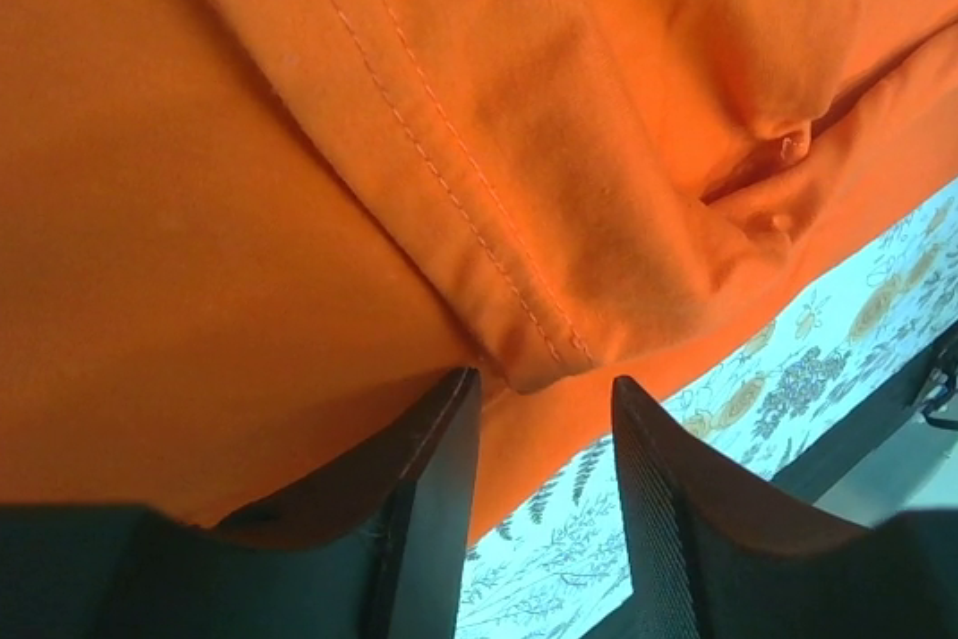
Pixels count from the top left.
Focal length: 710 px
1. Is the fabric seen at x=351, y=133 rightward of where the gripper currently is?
nope
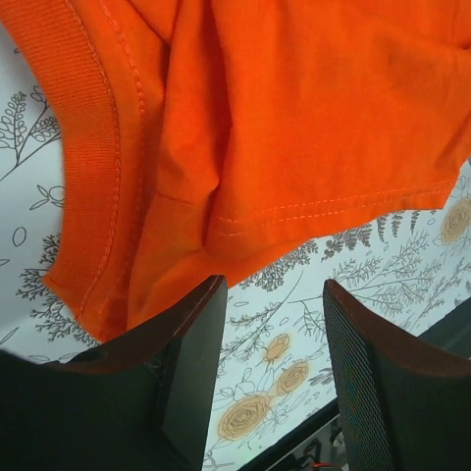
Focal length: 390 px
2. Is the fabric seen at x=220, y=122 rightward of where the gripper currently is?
nope
